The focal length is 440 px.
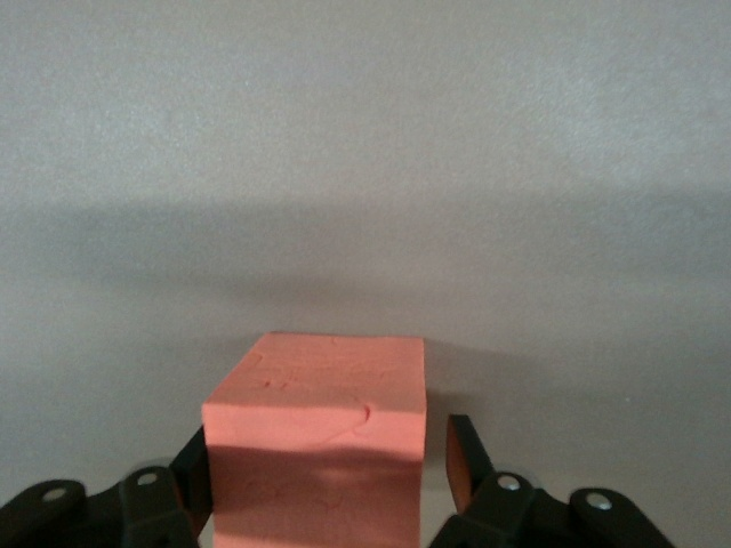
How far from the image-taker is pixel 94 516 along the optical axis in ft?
0.333

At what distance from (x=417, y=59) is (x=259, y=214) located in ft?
0.249

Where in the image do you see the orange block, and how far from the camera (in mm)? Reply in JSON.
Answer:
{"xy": [320, 445], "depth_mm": 125}

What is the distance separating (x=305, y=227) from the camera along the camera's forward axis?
0.162 meters

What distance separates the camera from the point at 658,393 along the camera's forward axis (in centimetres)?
16.1

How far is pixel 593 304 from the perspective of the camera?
6.17 inches

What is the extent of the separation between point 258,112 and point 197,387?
0.111 metres

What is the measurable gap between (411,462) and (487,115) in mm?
112

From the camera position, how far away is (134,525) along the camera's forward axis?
0.283 ft

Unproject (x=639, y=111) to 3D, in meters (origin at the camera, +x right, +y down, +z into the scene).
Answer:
(0.087, -0.054, 0.141)

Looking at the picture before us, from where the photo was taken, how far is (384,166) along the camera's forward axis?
0.154m

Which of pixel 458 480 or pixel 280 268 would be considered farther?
pixel 280 268

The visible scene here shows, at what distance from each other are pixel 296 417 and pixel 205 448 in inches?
1.17

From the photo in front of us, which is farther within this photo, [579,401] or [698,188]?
[579,401]

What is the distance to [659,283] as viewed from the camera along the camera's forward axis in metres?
0.153

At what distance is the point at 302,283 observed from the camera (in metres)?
0.166

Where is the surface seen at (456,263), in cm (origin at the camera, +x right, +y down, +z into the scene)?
(3.1, -0.6, 15.9)
